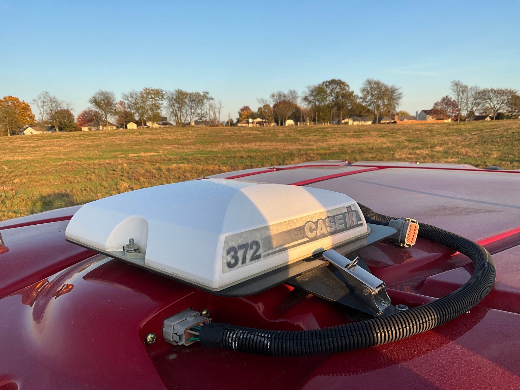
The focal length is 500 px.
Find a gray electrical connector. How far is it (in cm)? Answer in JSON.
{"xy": [182, 327], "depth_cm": 55.6}
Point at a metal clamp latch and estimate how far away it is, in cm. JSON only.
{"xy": [360, 281], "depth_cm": 56.2}
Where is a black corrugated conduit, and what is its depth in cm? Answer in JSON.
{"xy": [372, 325], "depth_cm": 52.5}
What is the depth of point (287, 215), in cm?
61.8
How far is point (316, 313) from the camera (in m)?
0.590
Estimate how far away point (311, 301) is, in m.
0.609
